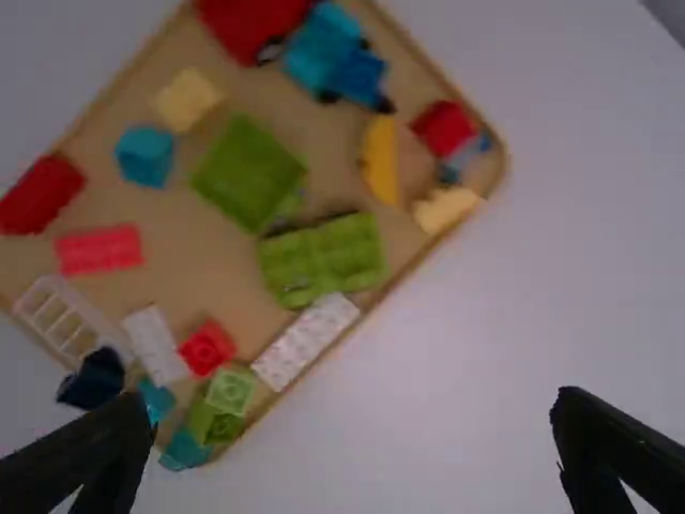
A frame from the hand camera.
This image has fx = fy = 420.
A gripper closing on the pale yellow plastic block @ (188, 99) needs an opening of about 4 cm.
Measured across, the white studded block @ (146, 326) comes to 3 cm.
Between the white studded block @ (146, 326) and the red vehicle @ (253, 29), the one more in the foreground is the red vehicle.
